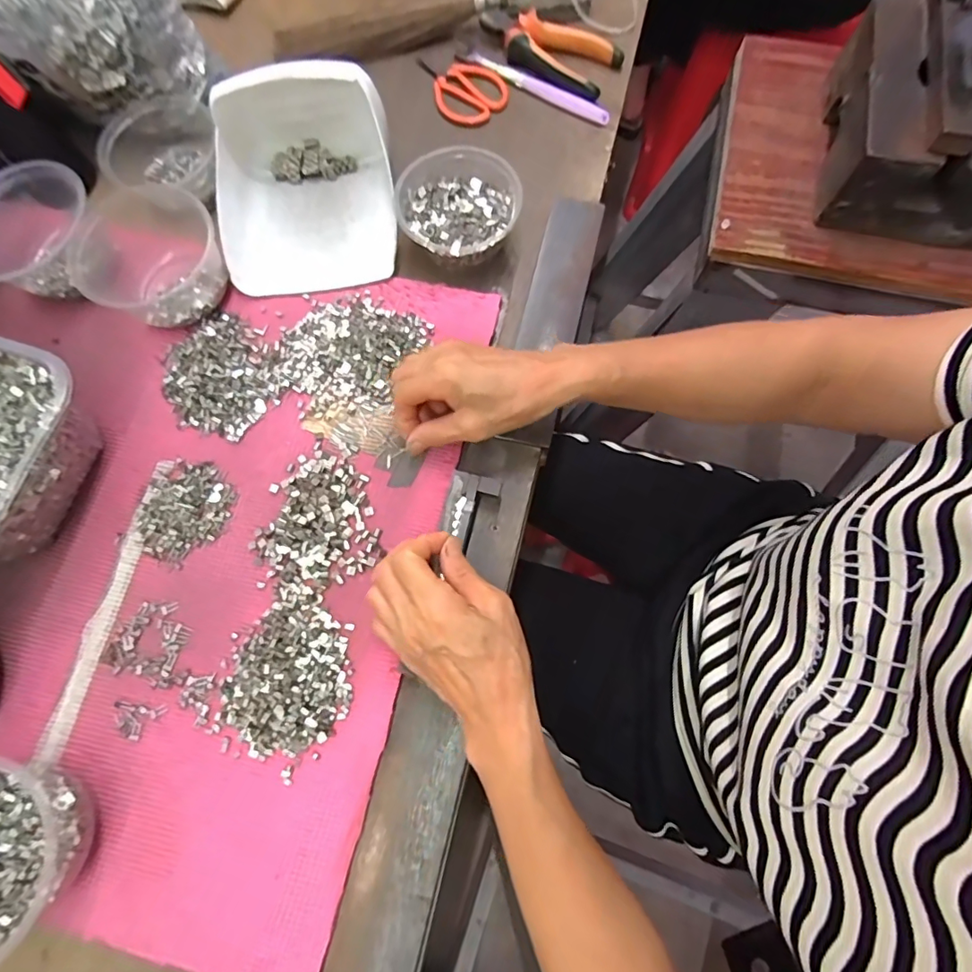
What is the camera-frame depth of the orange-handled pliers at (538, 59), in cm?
52.1
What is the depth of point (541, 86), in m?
0.511
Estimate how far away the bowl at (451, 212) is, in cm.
44.7
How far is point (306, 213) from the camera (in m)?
0.396
